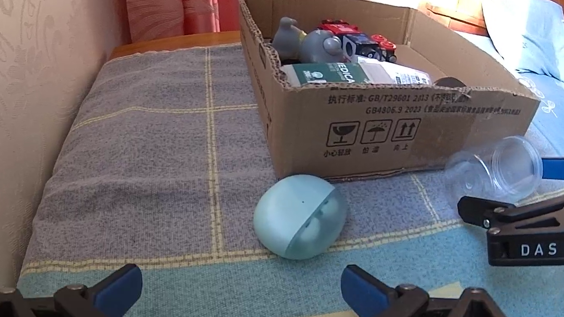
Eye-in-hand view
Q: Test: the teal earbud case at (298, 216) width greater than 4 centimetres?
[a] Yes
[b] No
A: [a]
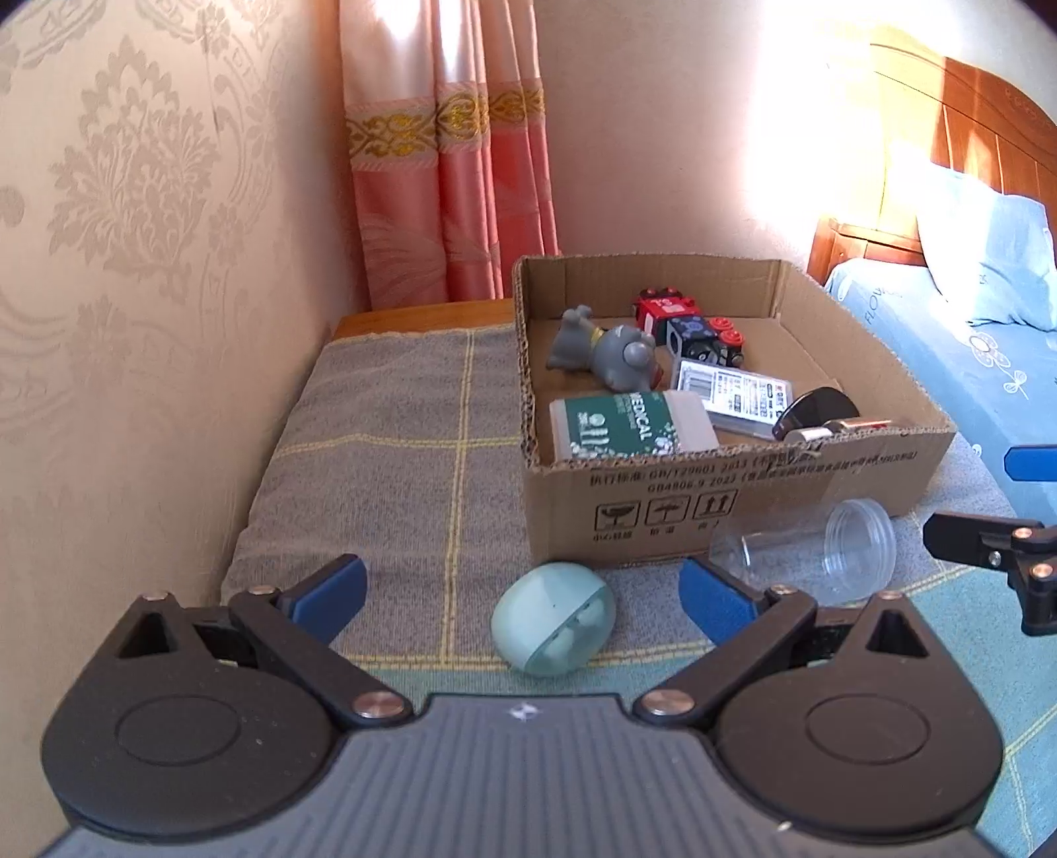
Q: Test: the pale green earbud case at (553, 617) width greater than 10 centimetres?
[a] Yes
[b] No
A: [b]
